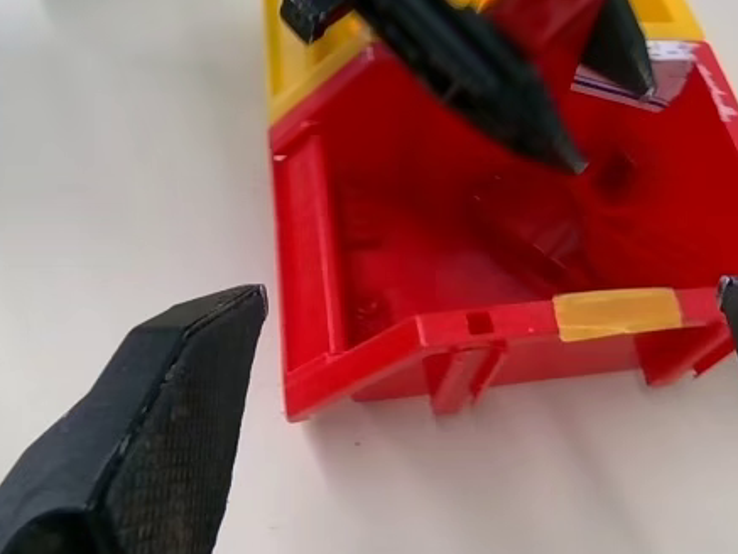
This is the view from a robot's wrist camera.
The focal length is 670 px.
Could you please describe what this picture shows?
A red plastic bin with a strip of yellow tape on its front edge sits on a white surface, with a yellow bin behind it and black gripper parts in the foreground.
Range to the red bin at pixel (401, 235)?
26.8 cm
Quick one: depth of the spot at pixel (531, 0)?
17.4 cm
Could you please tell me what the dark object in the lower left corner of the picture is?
It appears to be a black finger of the gripper that the camera is mounted on.
